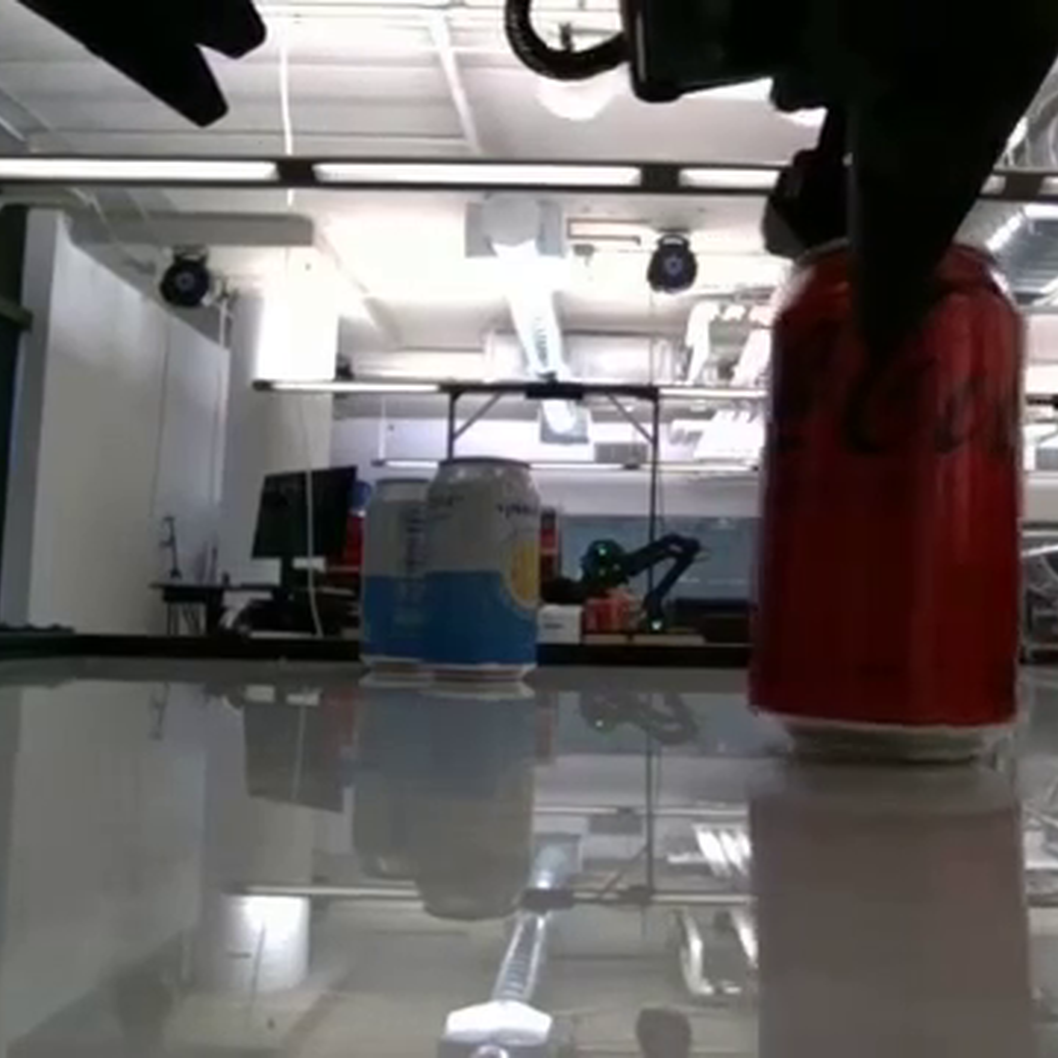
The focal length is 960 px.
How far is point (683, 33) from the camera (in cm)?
27.3
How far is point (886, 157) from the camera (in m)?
0.222
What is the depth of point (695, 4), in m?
0.262
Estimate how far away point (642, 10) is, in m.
0.258
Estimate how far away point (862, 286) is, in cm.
22.5
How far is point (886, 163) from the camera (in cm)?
22.2
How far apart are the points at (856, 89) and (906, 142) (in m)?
0.017
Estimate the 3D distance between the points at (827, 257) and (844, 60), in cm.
8.0
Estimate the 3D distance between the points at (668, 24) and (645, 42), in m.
0.008
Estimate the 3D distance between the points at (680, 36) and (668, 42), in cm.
0.4
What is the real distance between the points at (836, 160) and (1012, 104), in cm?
9.8
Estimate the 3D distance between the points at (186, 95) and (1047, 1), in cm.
24.7
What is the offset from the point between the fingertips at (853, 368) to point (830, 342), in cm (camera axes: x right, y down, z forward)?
0.1, -1.3, 3.1
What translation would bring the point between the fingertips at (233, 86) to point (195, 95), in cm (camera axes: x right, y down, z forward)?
-2.3, -0.9, 2.6
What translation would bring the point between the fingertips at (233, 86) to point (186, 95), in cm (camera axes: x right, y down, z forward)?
-2.5, -0.9, 2.5
